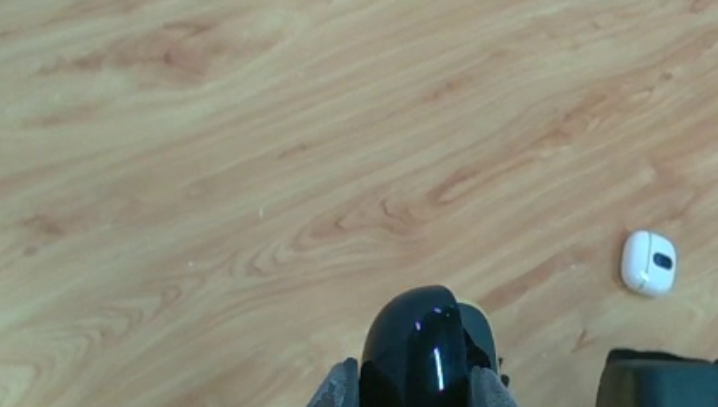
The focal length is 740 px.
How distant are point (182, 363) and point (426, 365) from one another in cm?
39.7

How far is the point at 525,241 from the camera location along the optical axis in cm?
59.5

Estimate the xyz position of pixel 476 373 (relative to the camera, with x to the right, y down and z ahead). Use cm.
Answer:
(2.2, 3.2, 13.3)

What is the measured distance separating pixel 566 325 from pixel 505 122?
0.603 ft

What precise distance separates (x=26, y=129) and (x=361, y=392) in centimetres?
47.7

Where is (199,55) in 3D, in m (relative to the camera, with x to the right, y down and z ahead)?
(-0.122, -0.112, 0.602)

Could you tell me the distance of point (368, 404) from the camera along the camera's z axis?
13.5 cm

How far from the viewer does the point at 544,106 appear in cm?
65.7

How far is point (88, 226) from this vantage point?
20.68 inches

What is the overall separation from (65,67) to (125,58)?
0.042 metres

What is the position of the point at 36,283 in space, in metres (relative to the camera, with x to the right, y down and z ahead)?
(-0.211, 0.054, 0.502)

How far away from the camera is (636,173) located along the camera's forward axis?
25.53 inches

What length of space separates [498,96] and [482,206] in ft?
0.355

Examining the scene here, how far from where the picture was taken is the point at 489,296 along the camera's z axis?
1.860 ft

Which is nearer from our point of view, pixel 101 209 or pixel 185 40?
pixel 101 209

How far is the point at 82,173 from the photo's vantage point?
0.541 metres

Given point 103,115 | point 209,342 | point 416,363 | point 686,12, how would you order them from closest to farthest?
point 416,363
point 209,342
point 103,115
point 686,12

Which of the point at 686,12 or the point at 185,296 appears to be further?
the point at 686,12

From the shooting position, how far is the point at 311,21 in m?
0.639

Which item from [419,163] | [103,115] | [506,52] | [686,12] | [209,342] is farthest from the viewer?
[686,12]

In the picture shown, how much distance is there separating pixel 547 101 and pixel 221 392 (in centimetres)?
37.7

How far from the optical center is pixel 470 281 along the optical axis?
57.0 centimetres
